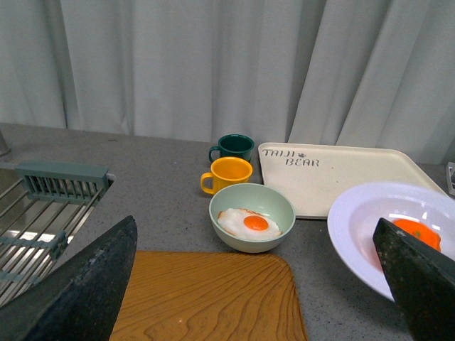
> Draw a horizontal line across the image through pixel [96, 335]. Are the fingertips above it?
yep
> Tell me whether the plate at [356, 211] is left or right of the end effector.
right
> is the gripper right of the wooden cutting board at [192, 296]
yep
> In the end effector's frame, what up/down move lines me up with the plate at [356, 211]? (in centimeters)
20.1 cm down
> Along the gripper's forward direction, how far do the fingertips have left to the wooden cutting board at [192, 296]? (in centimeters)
15.7 cm
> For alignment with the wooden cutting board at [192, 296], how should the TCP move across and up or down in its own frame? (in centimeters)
5.5 cm to the left and 25.0 cm down
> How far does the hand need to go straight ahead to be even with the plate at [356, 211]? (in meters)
0.271 m
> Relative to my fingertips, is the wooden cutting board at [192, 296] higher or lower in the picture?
lower
